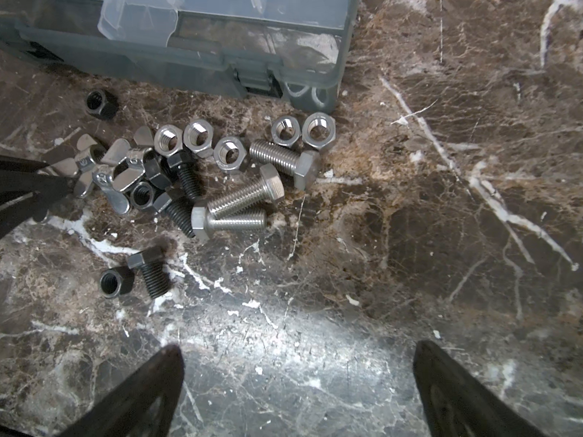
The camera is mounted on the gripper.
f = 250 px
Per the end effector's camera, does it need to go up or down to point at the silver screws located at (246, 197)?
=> up
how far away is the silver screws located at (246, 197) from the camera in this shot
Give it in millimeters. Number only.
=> 164
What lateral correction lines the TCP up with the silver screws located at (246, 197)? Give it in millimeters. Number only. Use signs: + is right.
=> -34
